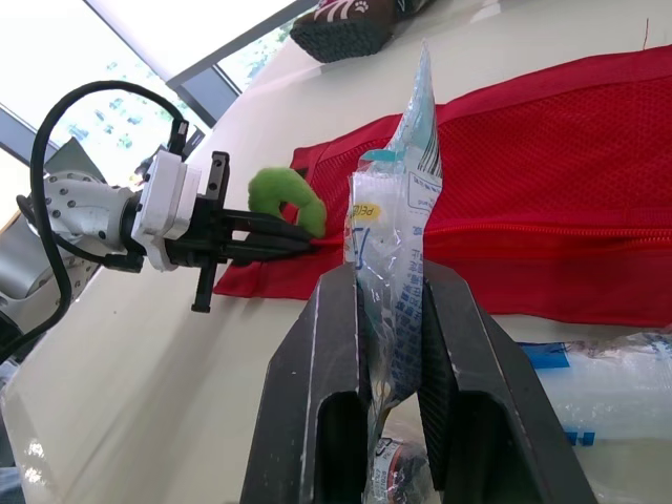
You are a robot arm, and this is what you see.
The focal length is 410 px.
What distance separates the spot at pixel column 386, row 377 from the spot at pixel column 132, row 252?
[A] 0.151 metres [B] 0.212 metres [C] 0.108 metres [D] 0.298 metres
D
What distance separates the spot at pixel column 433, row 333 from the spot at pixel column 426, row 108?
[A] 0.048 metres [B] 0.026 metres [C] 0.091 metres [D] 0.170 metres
A
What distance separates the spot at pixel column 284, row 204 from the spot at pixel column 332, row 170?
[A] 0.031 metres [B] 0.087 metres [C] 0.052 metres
C
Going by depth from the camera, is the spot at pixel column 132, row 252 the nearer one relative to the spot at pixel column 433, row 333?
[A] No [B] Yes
A
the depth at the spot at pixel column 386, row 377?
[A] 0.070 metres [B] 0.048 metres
A
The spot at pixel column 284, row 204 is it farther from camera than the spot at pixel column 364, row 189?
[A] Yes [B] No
A
